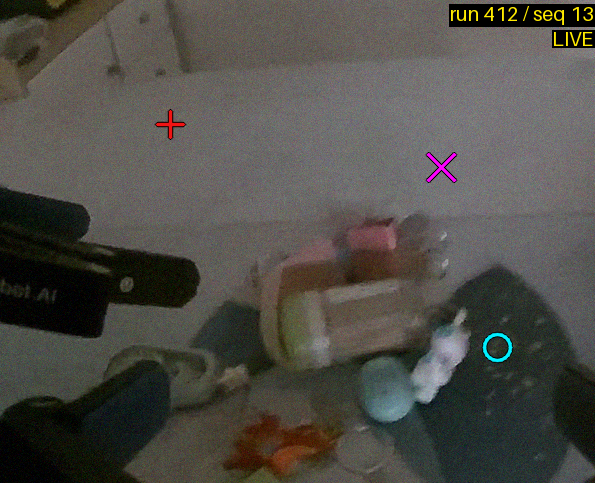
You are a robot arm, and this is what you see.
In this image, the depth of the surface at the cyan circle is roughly 0.34 m.
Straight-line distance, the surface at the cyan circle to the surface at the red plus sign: 0.44 m.
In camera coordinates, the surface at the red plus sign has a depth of 0.64 m.
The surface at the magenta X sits 0.50 m from the camera.
